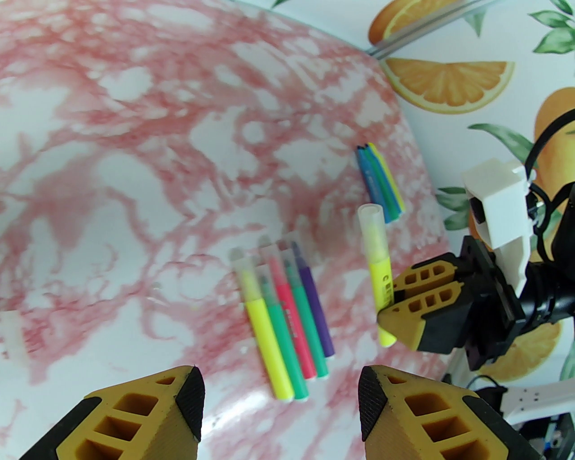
The yellow pen at (382, 286) — how far ahead of the fingertips along the approach axis?
Answer:
9.4 cm.
I'm aiming for the yellow pen at (382, 286): left or right from here?
Answer:
Right.
